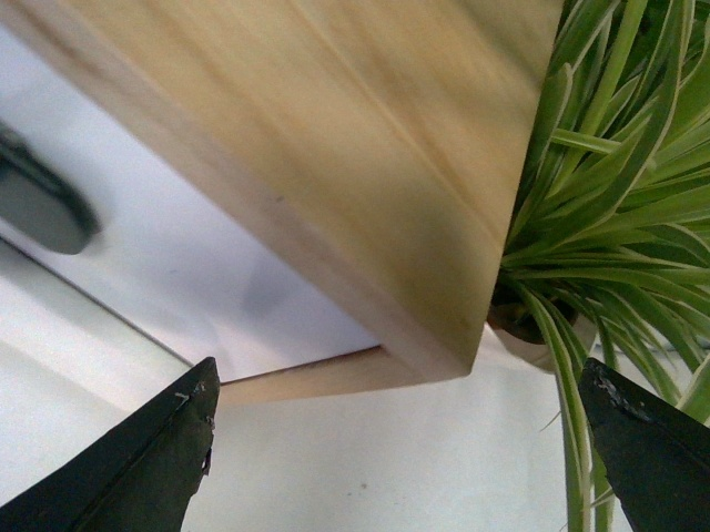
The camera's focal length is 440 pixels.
**Question:** What depth would a depth sensor at the camera report for the pot? Use mm. Answer in JSON.
**Answer:** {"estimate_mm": 241}

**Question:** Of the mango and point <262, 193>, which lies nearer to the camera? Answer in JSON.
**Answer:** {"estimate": null}

**Question:** Need to know if point <191, 488> is further from the camera than point <362, 476>. Answer in JSON.
**Answer:** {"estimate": false}

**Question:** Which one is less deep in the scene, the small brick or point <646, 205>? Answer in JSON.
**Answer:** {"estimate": null}

**Question:** Need depth of point <263, 302> from the camera. Use mm. Answer in JSON.
**Answer:** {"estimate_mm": 90}

